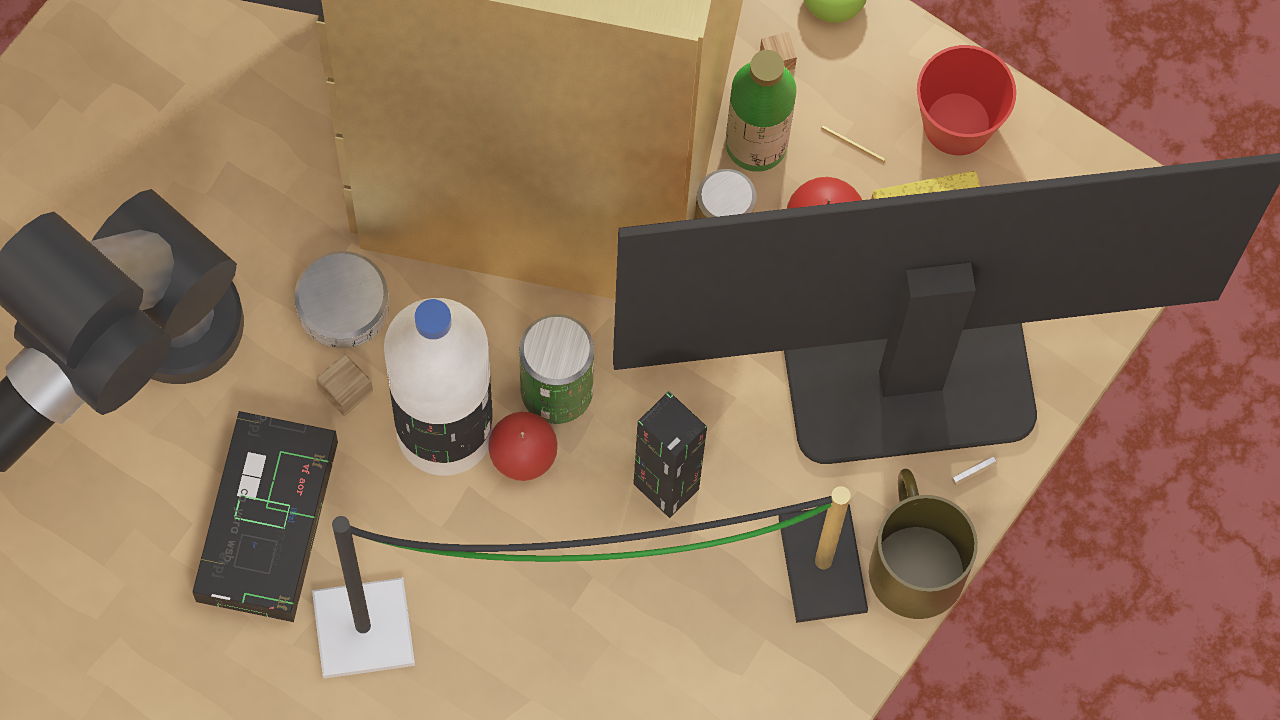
[request] Where along the depth axis is the box near (265, 516), counting from the camera? [meters] Answer in JSON.
[reply] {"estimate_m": 3.12}
[request] please estimate depth for the spot at pixel (859, 193)
[meters] Answer in JSON.
[reply] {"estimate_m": 3.27}
[request] I need to know which is nearer the camera, the spot at pixel (311, 53) or the spot at pixel (1167, 181). Answer in JSON.
[reply] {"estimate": "spot at pixel (1167, 181)"}
